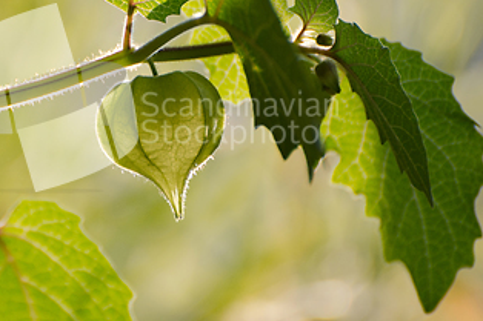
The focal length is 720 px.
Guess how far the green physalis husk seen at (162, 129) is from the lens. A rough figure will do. around 6in
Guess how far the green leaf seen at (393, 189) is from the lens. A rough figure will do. around 8in
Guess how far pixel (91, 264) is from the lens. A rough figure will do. around 8in
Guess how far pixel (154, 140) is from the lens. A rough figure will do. around 6in
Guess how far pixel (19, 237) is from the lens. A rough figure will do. around 9in
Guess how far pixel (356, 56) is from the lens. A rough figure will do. around 6in
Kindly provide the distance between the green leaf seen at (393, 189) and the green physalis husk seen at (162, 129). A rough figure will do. around 3in
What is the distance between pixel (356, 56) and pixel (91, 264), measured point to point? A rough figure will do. around 4in
